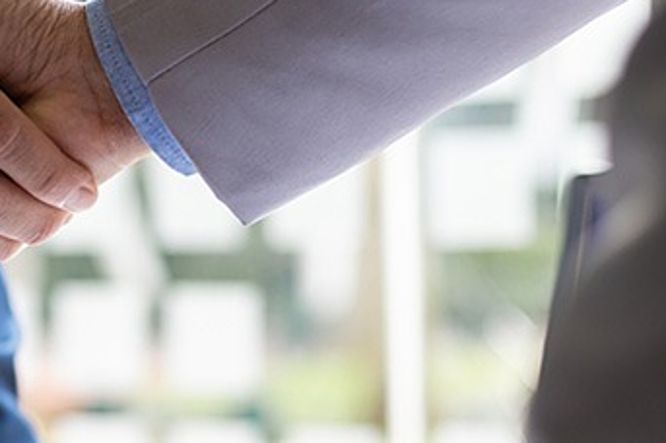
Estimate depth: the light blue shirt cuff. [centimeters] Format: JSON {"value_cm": 138}
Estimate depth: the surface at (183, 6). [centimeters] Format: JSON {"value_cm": 134}
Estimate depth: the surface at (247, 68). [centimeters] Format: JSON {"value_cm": 132}
